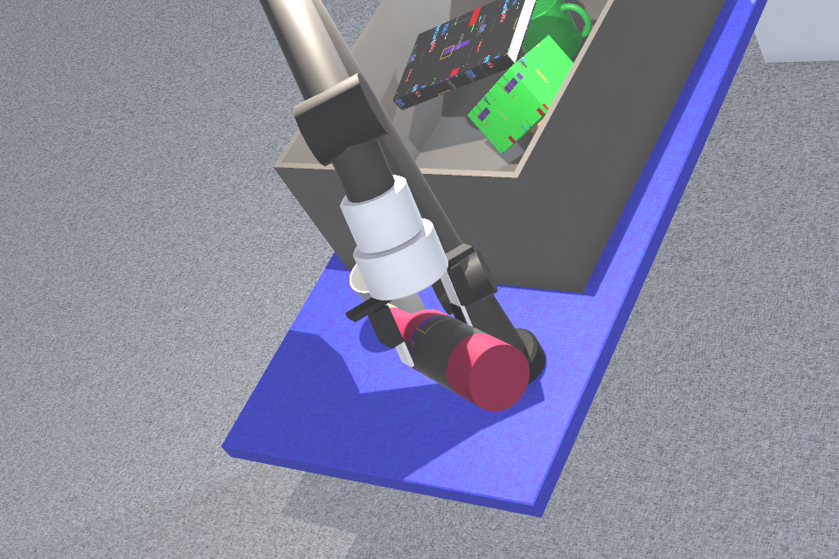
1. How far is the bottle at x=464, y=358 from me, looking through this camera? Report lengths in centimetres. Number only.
118
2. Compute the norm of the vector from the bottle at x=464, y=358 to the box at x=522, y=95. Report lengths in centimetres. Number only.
72
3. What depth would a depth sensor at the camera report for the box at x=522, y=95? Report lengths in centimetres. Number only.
183
